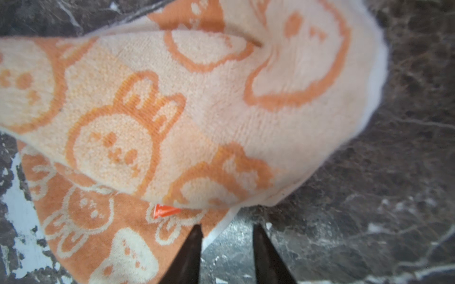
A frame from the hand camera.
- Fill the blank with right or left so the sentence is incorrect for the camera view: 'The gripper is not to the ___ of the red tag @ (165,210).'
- Right
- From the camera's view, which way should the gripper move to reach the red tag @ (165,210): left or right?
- Left
